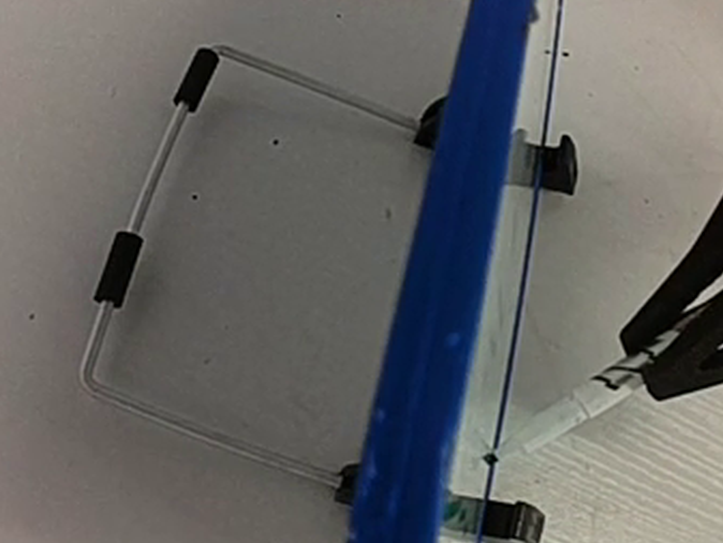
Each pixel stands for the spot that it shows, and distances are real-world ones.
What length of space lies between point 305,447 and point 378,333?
0.05m

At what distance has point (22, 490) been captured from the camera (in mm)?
230

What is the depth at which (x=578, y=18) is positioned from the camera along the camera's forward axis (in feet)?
1.23

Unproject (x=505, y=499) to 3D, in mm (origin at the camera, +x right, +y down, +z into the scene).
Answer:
(53, 86, 262)

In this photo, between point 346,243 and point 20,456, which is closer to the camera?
point 20,456

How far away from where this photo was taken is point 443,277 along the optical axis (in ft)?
0.16

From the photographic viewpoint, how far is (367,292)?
28.5 cm

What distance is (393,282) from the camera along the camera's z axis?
289 mm

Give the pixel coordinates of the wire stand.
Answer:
[121,269]

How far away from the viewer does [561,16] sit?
37.3 centimetres

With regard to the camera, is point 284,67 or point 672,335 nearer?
point 672,335

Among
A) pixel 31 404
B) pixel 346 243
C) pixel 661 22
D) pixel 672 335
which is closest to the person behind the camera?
pixel 672 335

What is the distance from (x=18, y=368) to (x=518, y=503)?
187 millimetres

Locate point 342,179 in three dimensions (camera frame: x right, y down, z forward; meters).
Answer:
(-0.008, -0.038, 0.303)

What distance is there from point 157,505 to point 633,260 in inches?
8.93

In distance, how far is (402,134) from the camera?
0.32 meters

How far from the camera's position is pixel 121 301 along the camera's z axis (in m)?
0.26

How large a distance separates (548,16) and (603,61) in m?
0.04
